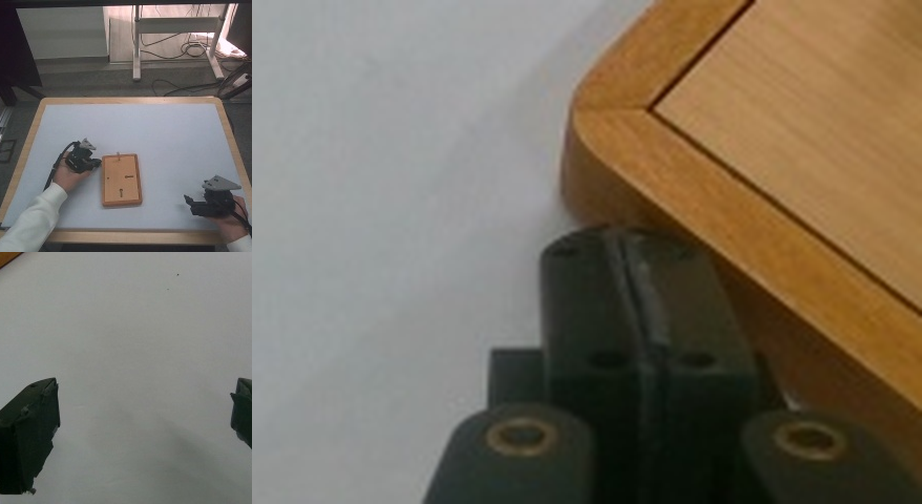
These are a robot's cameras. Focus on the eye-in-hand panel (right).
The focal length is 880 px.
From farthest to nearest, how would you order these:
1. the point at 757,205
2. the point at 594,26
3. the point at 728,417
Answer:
the point at 594,26 → the point at 757,205 → the point at 728,417

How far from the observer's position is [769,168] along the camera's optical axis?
10.4 centimetres

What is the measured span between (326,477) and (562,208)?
0.05m

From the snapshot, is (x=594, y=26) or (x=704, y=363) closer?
(x=704, y=363)

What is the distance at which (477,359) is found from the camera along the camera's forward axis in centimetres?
11.2

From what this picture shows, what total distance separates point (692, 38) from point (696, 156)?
0.02 metres

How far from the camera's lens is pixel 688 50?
0.354 ft

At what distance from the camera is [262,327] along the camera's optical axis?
0.363 feet

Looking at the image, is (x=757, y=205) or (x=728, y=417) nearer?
(x=728, y=417)

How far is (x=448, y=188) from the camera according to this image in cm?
12.1

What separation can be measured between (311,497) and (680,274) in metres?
0.05

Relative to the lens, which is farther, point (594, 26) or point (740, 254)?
point (594, 26)

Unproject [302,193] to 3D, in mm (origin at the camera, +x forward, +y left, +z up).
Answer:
(119, 39, 8)

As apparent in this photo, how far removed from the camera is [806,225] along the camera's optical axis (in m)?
0.10

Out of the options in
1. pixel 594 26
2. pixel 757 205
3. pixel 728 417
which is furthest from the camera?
pixel 594 26

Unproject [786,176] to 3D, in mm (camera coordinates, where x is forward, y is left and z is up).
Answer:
(104, -23, 8)

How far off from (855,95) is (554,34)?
4.6cm

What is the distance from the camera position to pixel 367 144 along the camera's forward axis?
0.12 metres

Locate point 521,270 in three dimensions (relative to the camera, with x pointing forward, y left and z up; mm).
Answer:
(118, 9, -3)

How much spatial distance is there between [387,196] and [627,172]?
37 mm

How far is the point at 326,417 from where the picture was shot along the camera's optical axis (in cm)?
10.7

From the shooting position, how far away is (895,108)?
110 mm
